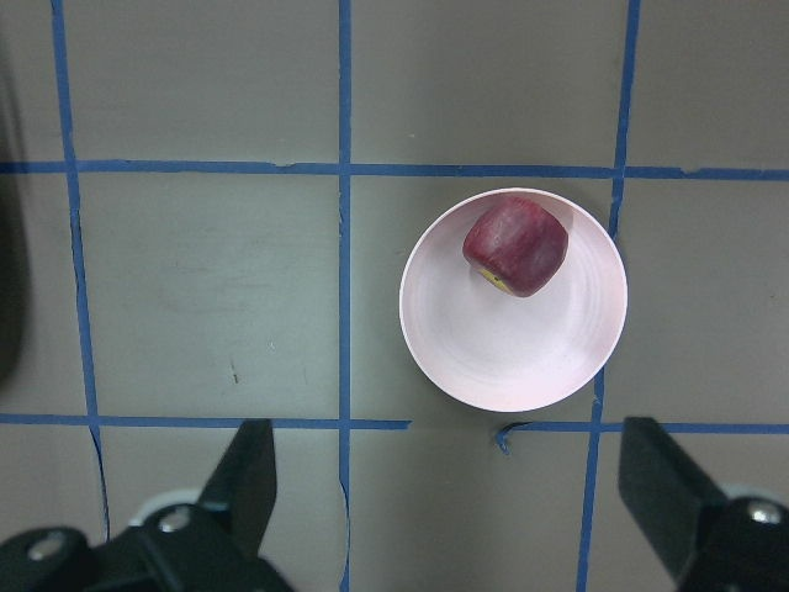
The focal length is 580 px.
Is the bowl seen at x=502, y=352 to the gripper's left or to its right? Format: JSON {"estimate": "right"}
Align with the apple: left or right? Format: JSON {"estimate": "right"}
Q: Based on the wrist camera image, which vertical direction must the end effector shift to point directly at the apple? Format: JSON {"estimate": "up"}
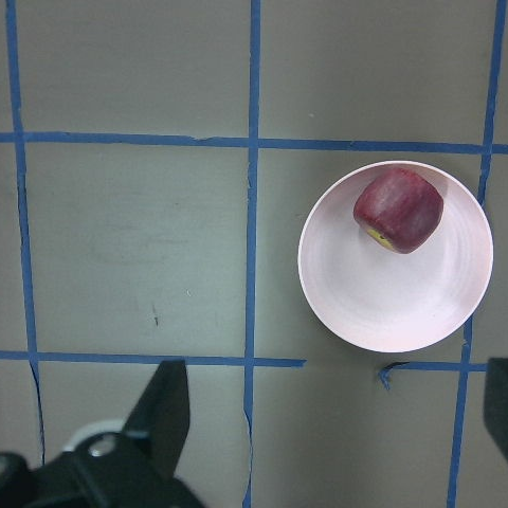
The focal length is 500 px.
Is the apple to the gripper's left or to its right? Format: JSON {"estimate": "right"}
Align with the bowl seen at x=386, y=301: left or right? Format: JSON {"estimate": "right"}
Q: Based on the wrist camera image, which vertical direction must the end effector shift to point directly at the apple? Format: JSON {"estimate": "up"}
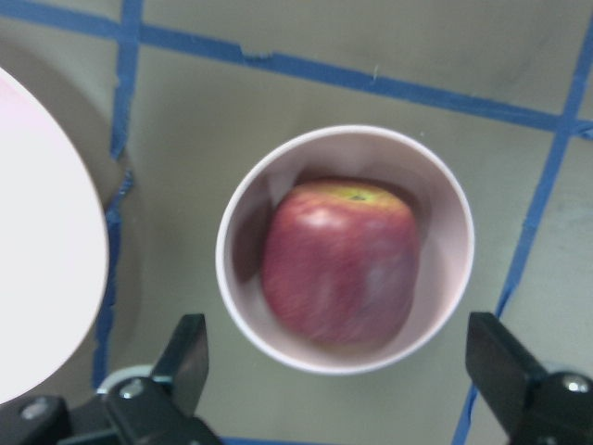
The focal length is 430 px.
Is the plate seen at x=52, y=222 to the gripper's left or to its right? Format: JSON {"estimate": "left"}
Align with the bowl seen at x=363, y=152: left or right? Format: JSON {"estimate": "right"}
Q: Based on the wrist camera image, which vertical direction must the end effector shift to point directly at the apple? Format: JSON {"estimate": "up"}
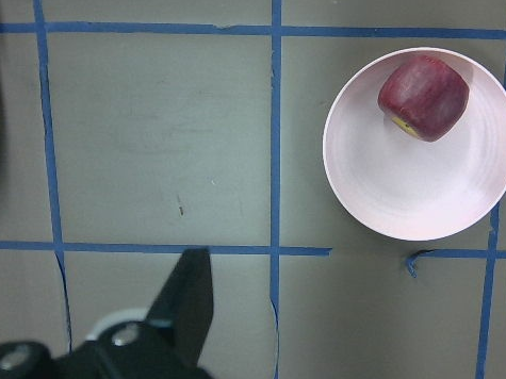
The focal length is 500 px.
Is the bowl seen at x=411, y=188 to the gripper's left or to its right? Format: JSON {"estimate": "right"}
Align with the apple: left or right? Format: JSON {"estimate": "right"}
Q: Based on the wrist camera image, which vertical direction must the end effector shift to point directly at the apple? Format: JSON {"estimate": "up"}
